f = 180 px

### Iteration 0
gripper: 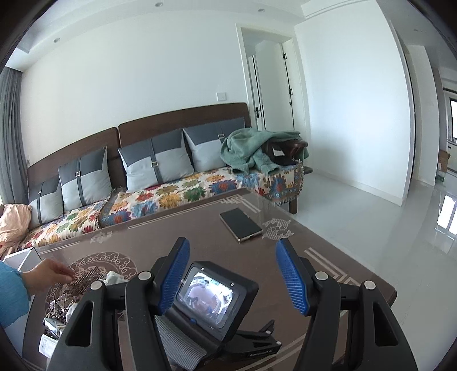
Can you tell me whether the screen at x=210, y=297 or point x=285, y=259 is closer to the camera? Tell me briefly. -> Point x=285, y=259, I think.
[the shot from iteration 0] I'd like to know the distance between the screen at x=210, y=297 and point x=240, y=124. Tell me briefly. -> Looks like 63.2 inches.
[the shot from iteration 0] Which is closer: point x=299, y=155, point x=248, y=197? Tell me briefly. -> The nearer one is point x=248, y=197.

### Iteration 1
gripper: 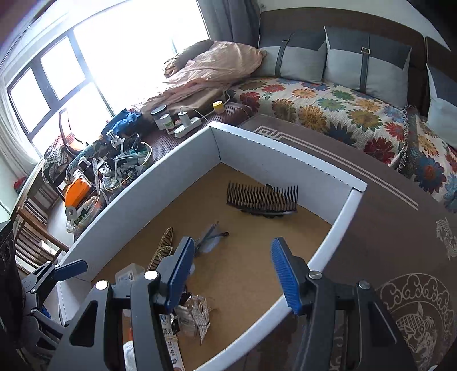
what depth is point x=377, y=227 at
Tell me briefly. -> It's about 9.0 inches away.
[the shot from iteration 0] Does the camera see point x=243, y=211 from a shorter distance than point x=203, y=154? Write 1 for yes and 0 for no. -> 1
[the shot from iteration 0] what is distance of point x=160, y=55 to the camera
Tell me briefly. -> It's about 48.2 inches away.
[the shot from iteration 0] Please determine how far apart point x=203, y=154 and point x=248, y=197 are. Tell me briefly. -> Roughly 33.6 inches.
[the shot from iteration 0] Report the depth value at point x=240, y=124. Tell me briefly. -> Somewhere near 61.5 inches.
